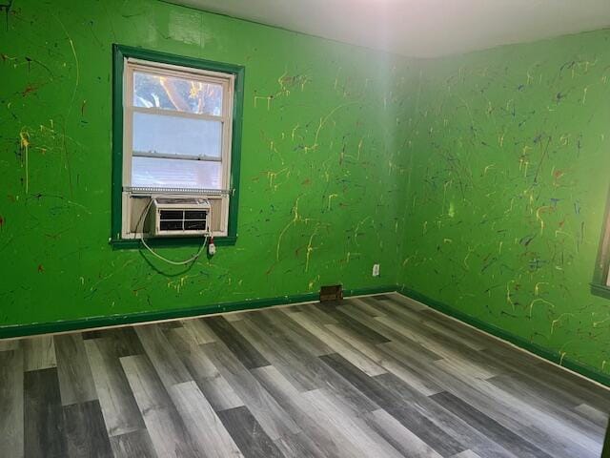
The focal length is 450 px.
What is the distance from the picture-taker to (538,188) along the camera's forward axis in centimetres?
334

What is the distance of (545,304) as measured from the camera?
3311 mm

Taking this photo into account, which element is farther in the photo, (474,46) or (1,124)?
(474,46)

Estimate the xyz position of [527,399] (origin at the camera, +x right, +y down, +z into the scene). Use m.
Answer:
(1.36, 1.04, 2.76)

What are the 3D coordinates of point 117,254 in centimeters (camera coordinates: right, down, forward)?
(-136, 18, 328)

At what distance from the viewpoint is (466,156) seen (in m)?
3.91

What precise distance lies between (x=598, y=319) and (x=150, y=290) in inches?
125

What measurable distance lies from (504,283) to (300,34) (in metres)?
2.58

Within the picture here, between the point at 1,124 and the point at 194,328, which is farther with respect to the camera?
the point at 194,328

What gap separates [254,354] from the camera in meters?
3.07

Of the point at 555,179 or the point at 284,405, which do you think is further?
the point at 555,179

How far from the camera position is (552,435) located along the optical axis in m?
2.41

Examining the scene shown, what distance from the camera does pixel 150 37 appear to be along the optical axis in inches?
122

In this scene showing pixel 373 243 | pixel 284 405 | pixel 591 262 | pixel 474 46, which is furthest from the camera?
pixel 373 243

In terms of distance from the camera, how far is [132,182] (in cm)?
327

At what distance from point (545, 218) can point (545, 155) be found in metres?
0.46

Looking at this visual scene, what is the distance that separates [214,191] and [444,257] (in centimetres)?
216

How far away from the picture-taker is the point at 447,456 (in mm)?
2168

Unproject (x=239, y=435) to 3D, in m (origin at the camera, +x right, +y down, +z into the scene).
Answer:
(-0.32, 1.01, 2.20)

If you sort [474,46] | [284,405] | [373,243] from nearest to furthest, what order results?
[284,405]
[474,46]
[373,243]

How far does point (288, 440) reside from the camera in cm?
220

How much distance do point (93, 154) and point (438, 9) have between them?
8.09ft

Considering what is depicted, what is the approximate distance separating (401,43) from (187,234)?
2355mm
